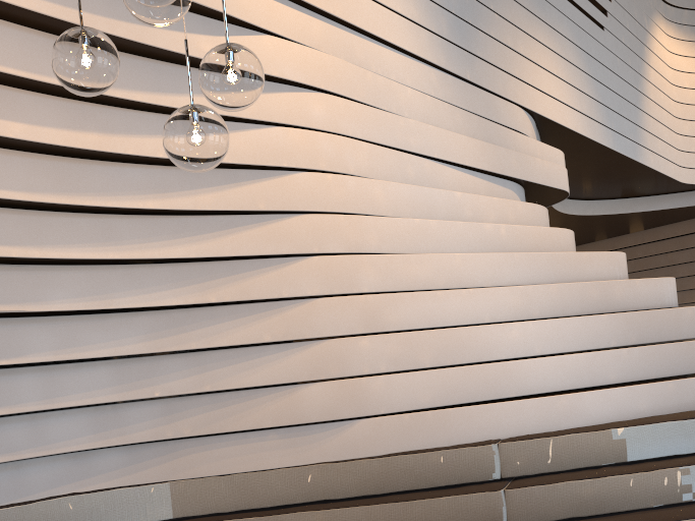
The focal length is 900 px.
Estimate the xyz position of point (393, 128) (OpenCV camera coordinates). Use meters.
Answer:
(0.22, -0.64, 4.48)

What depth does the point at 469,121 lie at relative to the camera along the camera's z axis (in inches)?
210

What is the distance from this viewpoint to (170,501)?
367 cm

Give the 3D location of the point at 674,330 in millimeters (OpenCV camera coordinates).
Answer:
(1716, 369, 4741)

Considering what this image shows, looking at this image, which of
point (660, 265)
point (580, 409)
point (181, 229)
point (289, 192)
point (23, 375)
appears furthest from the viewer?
point (660, 265)

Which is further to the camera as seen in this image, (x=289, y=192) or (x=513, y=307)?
(x=513, y=307)

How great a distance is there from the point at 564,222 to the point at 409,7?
257 inches

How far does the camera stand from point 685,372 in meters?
4.63

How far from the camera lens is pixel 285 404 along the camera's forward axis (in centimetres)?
378

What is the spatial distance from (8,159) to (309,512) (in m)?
1.81

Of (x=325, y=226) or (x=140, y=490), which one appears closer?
(x=140, y=490)

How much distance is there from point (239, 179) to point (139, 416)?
106 cm

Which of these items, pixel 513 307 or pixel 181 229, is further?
pixel 513 307

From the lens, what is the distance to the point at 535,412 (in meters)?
4.09

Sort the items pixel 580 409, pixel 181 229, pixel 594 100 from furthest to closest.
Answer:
pixel 594 100
pixel 580 409
pixel 181 229

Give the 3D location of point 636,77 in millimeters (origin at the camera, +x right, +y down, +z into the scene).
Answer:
(2729, -1707, 8796)

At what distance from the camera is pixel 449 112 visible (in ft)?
16.8

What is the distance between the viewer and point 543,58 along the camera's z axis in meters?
6.58

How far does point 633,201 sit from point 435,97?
6352mm

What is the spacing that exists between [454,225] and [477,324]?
508 mm

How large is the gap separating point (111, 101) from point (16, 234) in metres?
0.59

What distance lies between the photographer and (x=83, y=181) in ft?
10.7

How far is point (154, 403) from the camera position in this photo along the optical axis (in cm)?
367
